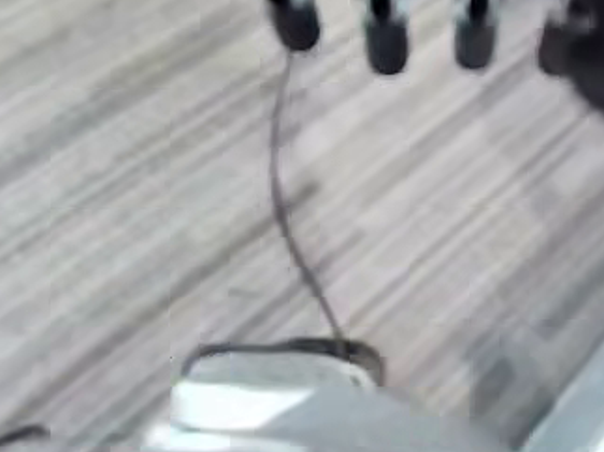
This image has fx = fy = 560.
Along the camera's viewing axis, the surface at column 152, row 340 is 595 millimeters out.
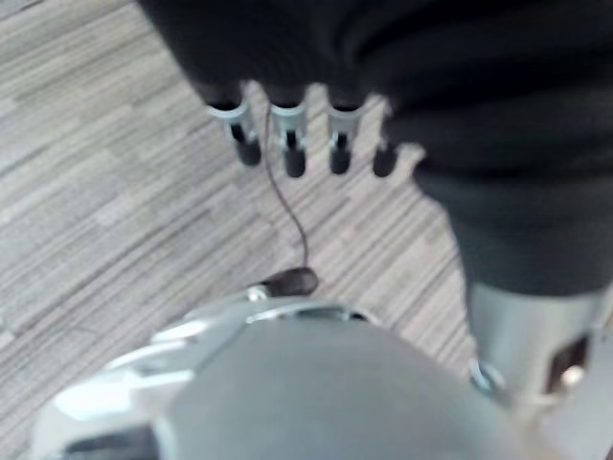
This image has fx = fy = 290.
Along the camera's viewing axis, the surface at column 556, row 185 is 69 millimeters out.
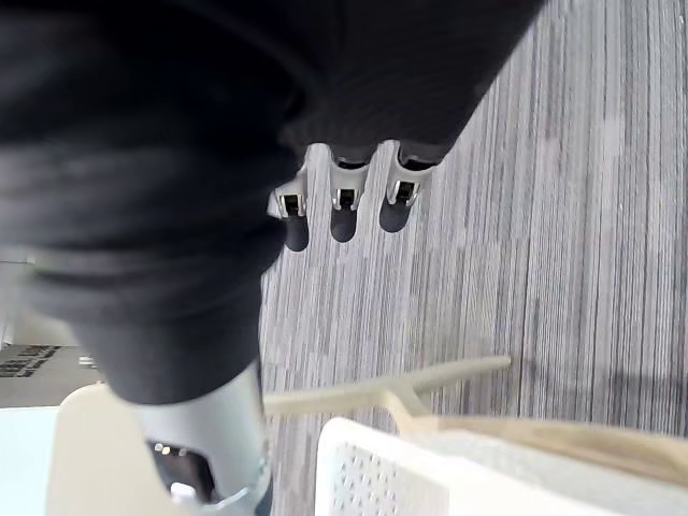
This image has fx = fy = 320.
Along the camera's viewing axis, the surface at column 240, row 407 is 76 millimeters out.
